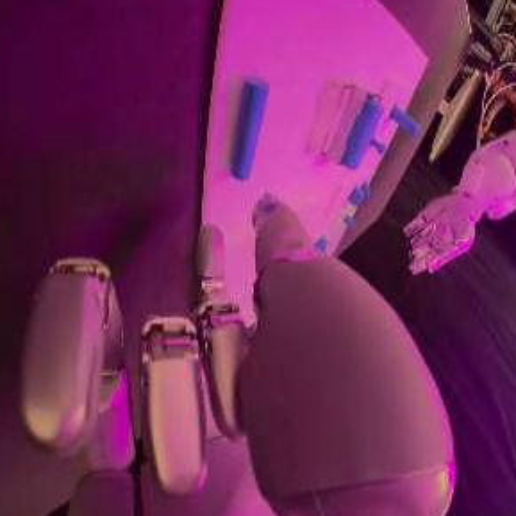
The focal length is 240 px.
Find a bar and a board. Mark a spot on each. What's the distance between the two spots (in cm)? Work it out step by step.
Bar: pixel (250, 127), depth ≈ 11.9 cm
Board: pixel (304, 41), depth ≈ 12.0 cm
Difference across the image ≈ 6.4 cm
Depth difference = 12.0 − 11.9 = 0.1 cm
Straight-line distance = √(difference across the image² + depth difference²) = √(6.4² + 0.1²) = 6.4 cm
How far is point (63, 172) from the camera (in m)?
0.08
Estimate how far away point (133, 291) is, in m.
0.15
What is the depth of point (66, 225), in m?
0.09
